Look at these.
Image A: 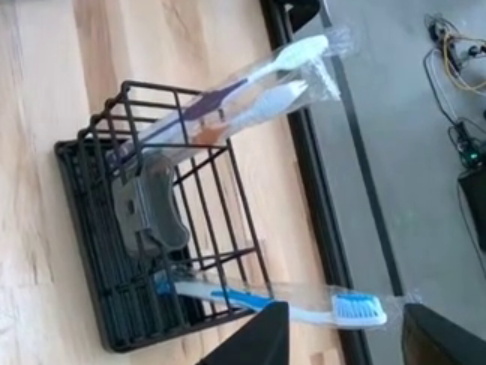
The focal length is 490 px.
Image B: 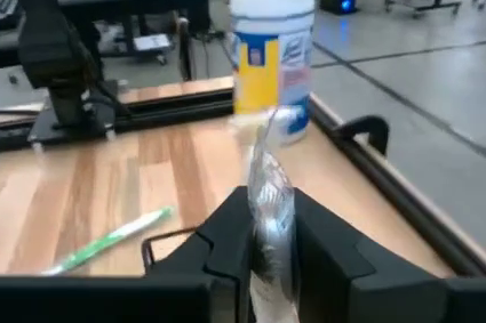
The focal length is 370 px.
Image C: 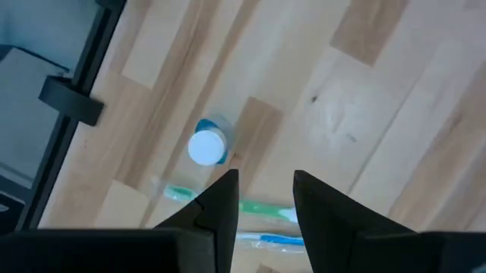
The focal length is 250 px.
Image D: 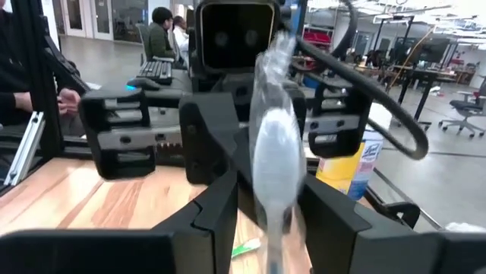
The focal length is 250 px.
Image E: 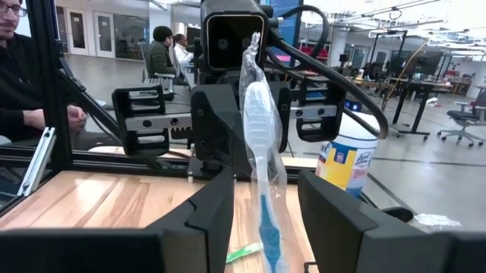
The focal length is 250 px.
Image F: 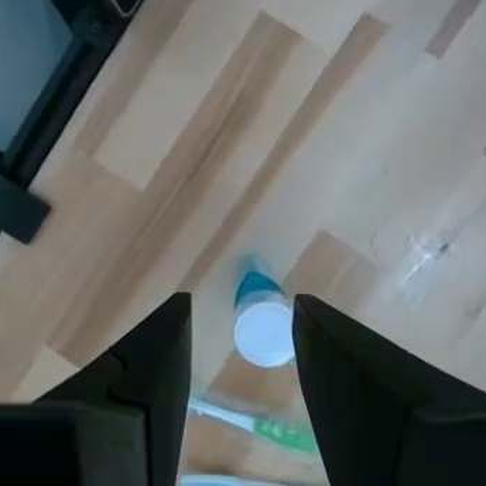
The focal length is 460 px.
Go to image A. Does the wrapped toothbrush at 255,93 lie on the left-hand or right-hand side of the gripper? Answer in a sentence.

With respect to the fingers, the wrapped toothbrush at 255,93 is located on the left.

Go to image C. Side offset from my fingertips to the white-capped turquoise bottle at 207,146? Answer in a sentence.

Compared with the fingertips, the white-capped turquoise bottle at 207,146 sits off to the side by 3.3 cm left.

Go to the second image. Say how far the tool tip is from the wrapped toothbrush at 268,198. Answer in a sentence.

The separation between the fingertips and the wrapped toothbrush at 268,198 measures 2.1 cm.

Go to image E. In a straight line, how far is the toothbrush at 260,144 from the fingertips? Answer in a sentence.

The distance from the fingertips to the toothbrush at 260,144 is 1.6 cm.

